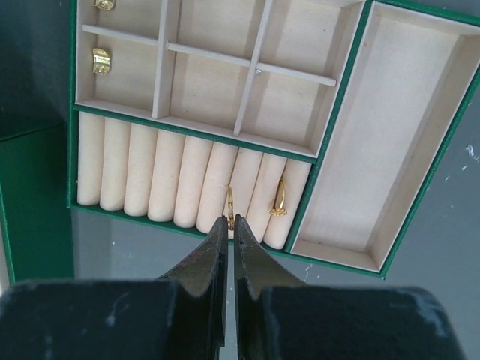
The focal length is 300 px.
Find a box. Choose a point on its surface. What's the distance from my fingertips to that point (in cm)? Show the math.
Where the fingertips would meet: pixel (232, 222), depth ≈ 14.9 cm
Box: pixel (232, 90), depth ≈ 17.6 cm
Ahead = object depth − fingertip depth = 17.6 − 14.9 = 2.7 cm
Right of the fingertips ≈ -0.1 cm
Down from the fingertips ≈ -7.5 cm
Total distance = √(ahead² + right² + down²) = √(2.7² + (-0.1)² + (-7.5)²) = 8.0 cm
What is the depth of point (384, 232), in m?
0.196
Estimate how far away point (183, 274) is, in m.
0.078
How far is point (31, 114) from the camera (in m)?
0.194
